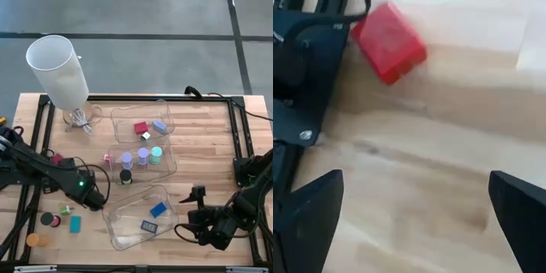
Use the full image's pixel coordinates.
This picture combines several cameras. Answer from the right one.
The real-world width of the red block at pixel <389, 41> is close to 4.5 cm.
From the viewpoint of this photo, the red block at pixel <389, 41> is 20.3 cm away.
